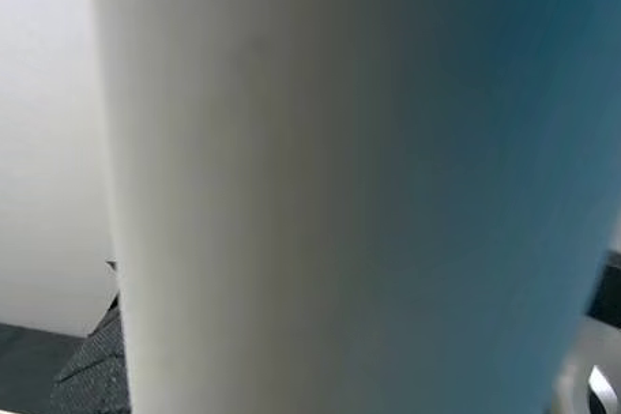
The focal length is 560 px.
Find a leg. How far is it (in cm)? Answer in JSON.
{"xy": [334, 214], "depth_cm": 4.6}
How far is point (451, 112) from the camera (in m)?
0.042
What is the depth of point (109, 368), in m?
0.074
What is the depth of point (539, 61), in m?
0.041
